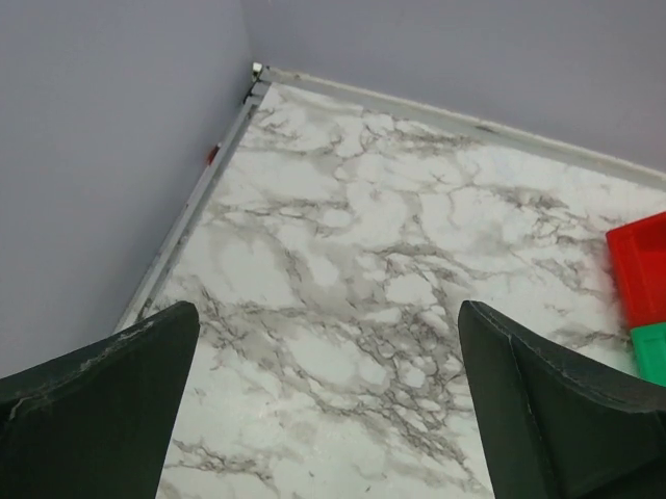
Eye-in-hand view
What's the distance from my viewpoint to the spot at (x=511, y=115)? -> It's about 60.8 centimeters away.
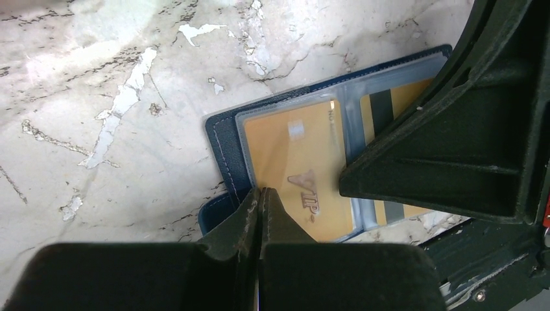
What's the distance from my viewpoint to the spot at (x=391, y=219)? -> It's about 19.0 centimeters away.
